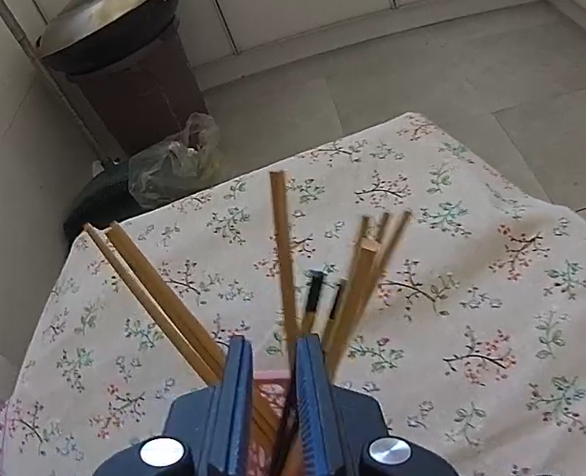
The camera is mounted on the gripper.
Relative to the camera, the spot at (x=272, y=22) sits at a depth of 116.1 cm.
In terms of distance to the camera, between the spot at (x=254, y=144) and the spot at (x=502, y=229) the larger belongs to the spot at (x=254, y=144).
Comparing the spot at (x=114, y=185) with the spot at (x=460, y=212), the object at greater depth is the spot at (x=114, y=185).
